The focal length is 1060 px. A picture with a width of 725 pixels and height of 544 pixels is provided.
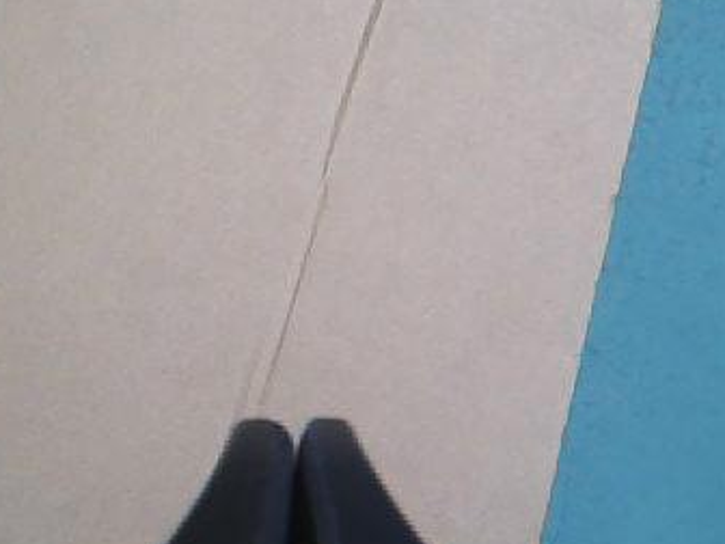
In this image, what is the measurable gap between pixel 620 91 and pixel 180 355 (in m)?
0.186

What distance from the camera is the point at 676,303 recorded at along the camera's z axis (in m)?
0.375

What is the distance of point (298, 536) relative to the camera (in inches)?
3.97

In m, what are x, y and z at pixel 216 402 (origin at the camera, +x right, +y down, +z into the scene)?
(-0.047, 0.042, 0.342)

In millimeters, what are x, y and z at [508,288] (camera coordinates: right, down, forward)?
(49, 5, 368)

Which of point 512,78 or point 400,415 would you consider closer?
point 400,415

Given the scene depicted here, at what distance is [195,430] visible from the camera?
1.111ft

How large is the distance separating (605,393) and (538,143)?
9.0 centimetres

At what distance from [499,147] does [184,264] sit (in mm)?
119

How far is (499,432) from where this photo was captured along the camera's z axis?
0.353m

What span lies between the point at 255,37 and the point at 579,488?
19.0cm

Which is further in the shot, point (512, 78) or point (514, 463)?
point (512, 78)

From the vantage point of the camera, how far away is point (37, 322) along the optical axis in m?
0.342

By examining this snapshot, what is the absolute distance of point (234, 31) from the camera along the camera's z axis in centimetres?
38.3

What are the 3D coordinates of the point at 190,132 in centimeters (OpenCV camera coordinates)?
(-6.0, -4.9, 36.8)

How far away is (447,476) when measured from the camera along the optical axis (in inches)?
13.63

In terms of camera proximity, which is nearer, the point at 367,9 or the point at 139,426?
the point at 139,426

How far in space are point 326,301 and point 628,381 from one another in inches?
4.06

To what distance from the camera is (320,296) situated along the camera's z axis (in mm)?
357

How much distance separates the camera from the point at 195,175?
1.194 feet

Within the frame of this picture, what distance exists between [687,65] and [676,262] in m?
0.077
